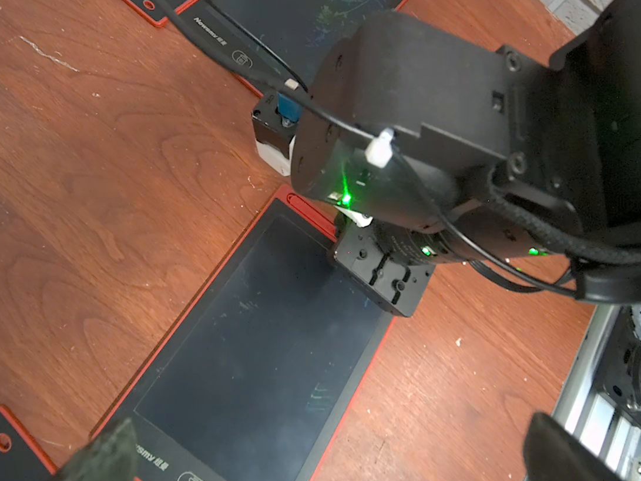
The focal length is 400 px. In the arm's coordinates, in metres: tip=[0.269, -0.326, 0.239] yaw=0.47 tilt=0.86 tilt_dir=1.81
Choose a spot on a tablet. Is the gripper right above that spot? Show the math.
Tablet: at (235, 401)
Going straight down, the gripper lands at: (261, 381)
Offset right in the image ~ -0.018 m
Offset up in the image ~ -0.012 m
Image right, in the arm's axes = (cos(yaw), sin(yaw)) = (cos(0.47), sin(0.47)) = (0.892, 0.453)
Image up, in the arm's axes = (-sin(yaw), cos(yaw)) = (-0.453, 0.892)
Move = offset right * image right + offset up * image up = -0.018 * (0.892, 0.453) + (-0.012) * (-0.453, 0.892) = (-0.011, -0.019) m
Target = tip + move = (0.269, -0.326) + (-0.011, -0.019) = (0.258, -0.345) m
Distance to move = sqrt((-0.011)**2 + (-0.019)**2) = 0.022 m
Lined up (within 0.02 m)? 0.022 >= 0.02, so no
